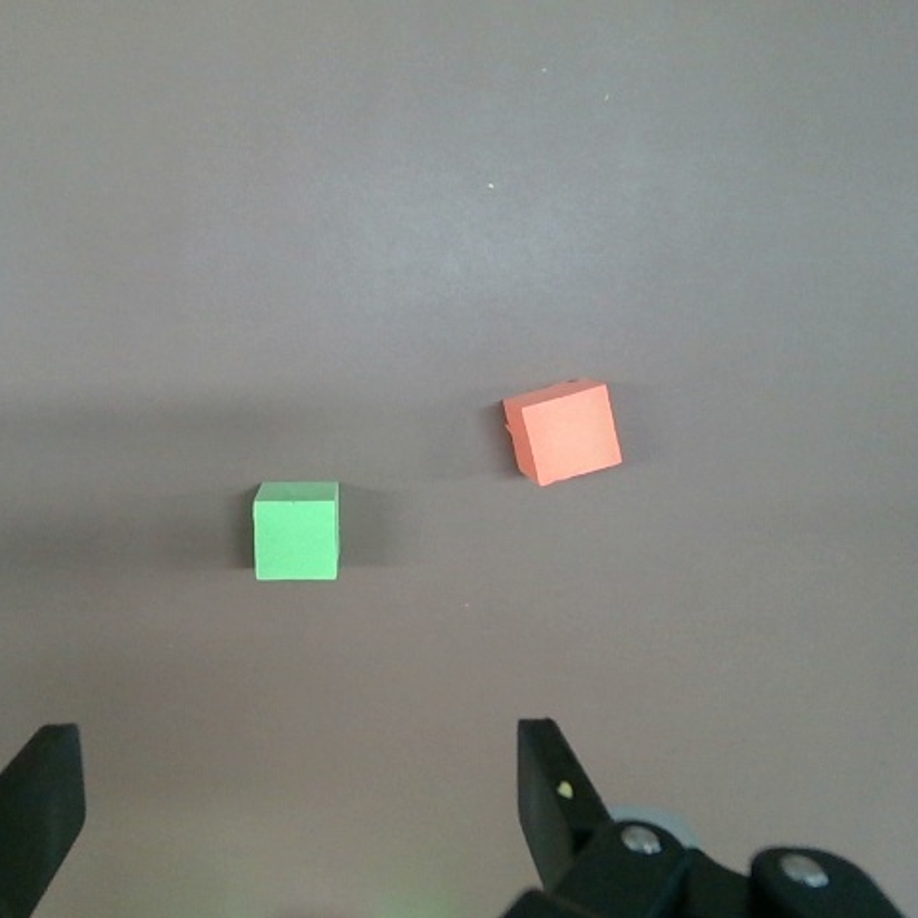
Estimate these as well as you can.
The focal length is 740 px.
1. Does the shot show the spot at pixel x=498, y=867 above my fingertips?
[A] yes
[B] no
[B]
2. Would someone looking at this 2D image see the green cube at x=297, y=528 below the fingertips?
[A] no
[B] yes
[A]
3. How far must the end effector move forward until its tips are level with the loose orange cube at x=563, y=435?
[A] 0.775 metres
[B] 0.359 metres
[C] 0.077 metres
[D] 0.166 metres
[B]
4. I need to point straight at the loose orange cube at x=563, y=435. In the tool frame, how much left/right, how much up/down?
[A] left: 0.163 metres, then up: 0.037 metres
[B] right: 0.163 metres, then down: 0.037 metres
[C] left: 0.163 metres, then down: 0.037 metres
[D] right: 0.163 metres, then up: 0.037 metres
[D]
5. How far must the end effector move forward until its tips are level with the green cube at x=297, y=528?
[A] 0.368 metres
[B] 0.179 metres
[A]
